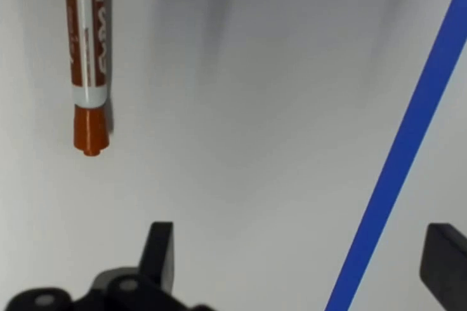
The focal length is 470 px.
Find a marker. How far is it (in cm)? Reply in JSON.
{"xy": [85, 126], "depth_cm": 24.2}
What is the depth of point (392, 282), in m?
0.386
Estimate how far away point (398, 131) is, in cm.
31.3
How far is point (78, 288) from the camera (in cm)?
30.3
